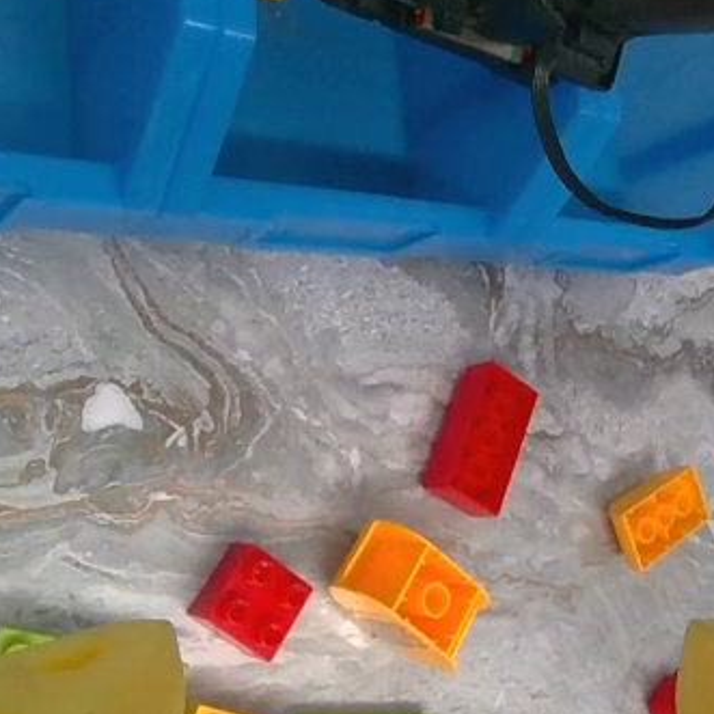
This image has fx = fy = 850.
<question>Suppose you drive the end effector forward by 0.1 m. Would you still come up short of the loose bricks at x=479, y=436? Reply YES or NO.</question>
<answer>YES</answer>
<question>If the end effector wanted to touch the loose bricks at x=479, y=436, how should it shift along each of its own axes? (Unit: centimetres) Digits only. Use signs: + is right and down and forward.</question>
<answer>(2, 13, 25)</answer>
